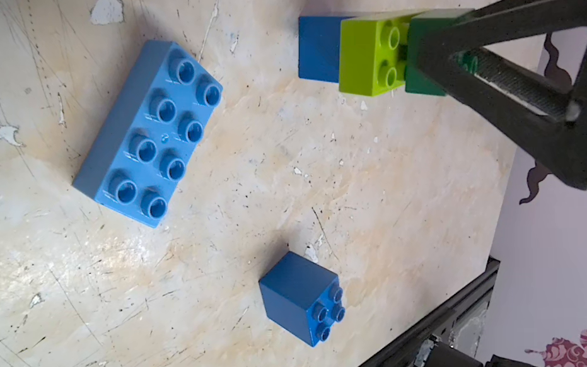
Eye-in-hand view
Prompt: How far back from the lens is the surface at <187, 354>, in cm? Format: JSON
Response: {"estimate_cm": 22.7}

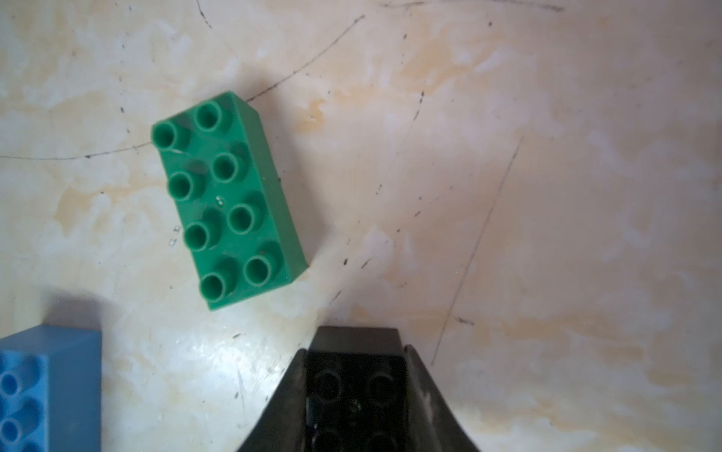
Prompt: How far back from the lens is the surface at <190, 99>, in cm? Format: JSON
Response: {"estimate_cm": 10.4}

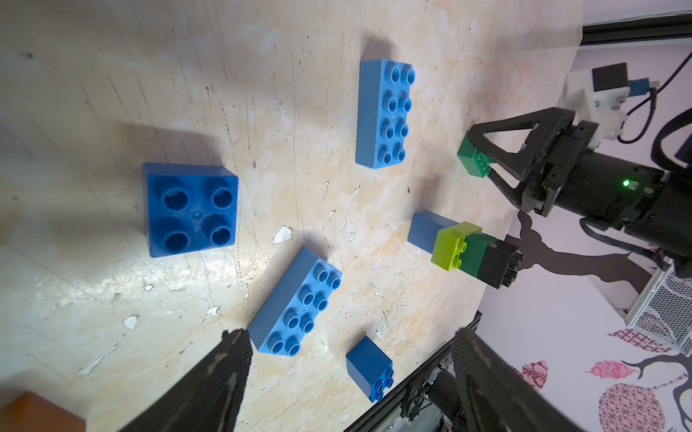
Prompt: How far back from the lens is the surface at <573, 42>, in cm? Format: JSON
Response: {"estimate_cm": 52.3}

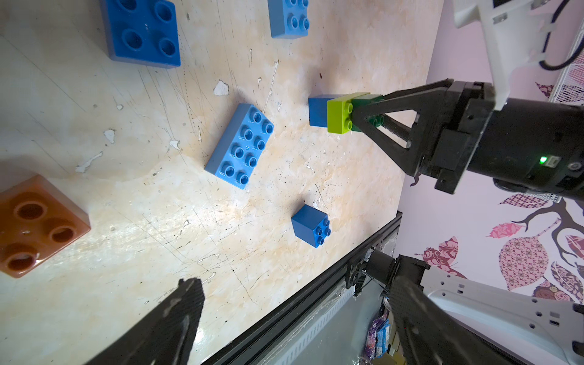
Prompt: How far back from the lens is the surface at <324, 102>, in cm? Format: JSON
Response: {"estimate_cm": 23.3}

